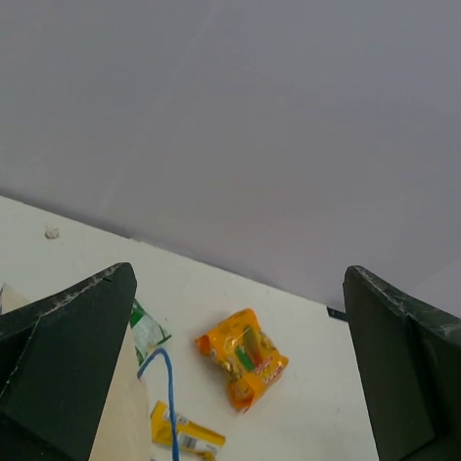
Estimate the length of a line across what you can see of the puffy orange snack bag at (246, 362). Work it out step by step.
Physical size ≈ 14.8 cm
Edge pixels: (219, 323), (265, 390)
Size in the image = √((265 − 219)² + (390 − 323)²) = 81 px
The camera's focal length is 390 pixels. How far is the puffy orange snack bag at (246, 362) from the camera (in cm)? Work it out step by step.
Depth = focal length × physical size ÷ size in the image = 390 × 14.8 ÷ 81 = 71.3 cm
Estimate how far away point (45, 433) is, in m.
0.09
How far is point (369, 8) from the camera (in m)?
0.54
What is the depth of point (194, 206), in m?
0.78
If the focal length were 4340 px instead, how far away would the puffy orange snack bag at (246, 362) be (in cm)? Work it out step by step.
Depth = focal length × physical size ÷ size in the image = 4340 × 14.8 ÷ 81 = 793.0 cm
